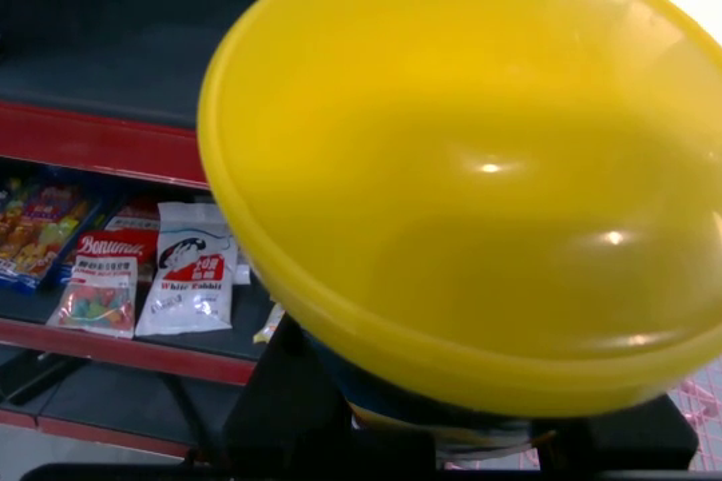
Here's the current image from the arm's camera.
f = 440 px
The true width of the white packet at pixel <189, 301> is 0.112 m.
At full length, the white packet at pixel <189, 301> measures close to 0.205 m.
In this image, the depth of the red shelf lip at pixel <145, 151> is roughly 0.308 m.
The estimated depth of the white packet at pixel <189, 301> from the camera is 0.649 m.
